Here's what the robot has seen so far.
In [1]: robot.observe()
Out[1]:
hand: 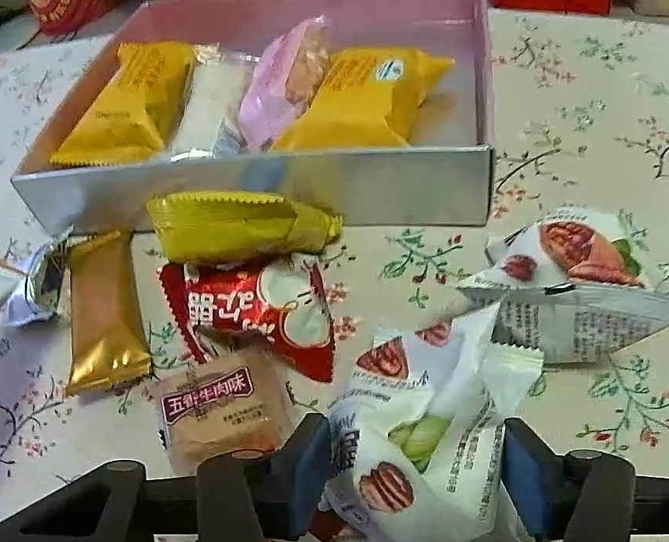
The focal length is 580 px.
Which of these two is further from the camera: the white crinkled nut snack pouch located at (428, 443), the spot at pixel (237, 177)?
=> The spot at pixel (237, 177).
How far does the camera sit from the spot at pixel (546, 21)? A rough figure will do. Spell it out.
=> Thirty-six centimetres.
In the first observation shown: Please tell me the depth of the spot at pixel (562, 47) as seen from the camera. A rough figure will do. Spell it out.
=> Thirty-four centimetres.
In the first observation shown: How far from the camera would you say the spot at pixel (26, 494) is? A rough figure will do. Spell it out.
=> Twenty-two centimetres.
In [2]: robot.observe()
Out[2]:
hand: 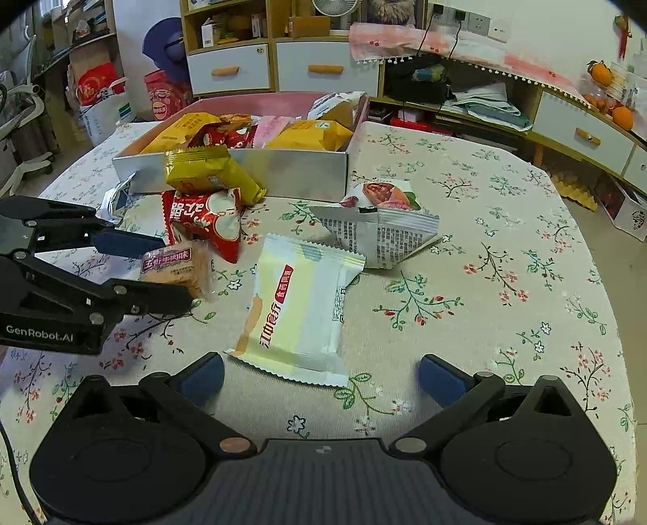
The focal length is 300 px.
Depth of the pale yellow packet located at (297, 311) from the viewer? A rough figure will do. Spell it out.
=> Fifteen centimetres.
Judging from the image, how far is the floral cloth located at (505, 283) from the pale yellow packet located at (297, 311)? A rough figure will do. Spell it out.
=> Fifteen centimetres.
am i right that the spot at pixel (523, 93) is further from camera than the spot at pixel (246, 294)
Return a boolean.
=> True
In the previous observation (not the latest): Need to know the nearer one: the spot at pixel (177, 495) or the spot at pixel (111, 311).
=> The spot at pixel (177, 495).
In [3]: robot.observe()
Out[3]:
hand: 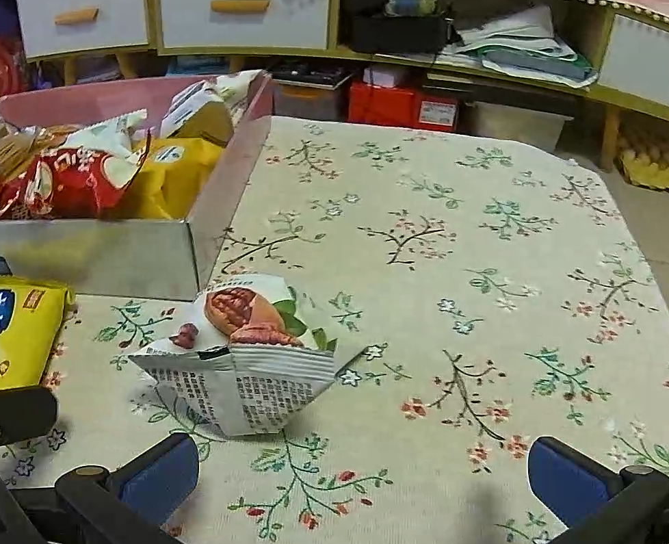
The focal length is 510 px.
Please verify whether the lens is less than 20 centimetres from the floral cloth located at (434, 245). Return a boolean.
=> False
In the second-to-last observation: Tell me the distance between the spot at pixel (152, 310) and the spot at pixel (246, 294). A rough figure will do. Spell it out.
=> Six centimetres.
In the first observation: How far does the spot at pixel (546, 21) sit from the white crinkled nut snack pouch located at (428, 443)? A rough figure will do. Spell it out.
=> Thirty-five centimetres.
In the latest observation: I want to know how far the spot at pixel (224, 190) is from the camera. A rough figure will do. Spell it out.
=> Twenty-six centimetres.
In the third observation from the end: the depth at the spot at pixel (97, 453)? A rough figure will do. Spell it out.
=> Twenty-two centimetres.
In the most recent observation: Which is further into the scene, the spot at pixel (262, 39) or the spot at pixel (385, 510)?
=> The spot at pixel (262, 39).
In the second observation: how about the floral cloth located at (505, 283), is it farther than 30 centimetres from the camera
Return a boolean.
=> False
